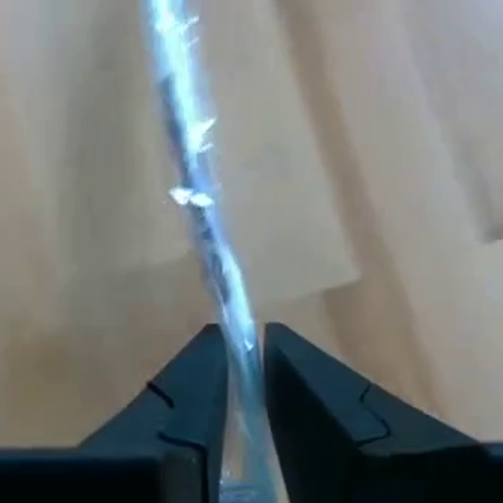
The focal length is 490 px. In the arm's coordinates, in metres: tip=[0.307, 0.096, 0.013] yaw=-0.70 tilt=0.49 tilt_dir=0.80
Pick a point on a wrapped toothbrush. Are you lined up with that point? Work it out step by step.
Wrapped toothbrush: at (241, 348)
Where the gripper would land: (249, 346)
Error right in the picture ≈ -0.002 m
Error up in the picture ≈ -0.001 m
Picture right, in the arm's axes = (cos(yaw), sin(yaw)) = (cos(-0.70), sin(-0.70)) = (0.765, -0.644)
Picture up, in the arm's axes = (-sin(yaw), cos(yaw)) = (0.644, 0.765)
Move = error right × picture right + error up × picture up = -0.002 × (0.765, -0.644) + (-0.001) × (0.644, 0.765) = (-0.002, 0.001) m
Target = tip + move = (0.307, 0.096) + (-0.002, 0.001) = (0.305, 0.097) m
Length of the move = √((-0.002)² + 0.001²) = 0.002 m
Lined up (within 0.02 m)? 0.002 < 0.02, so yes
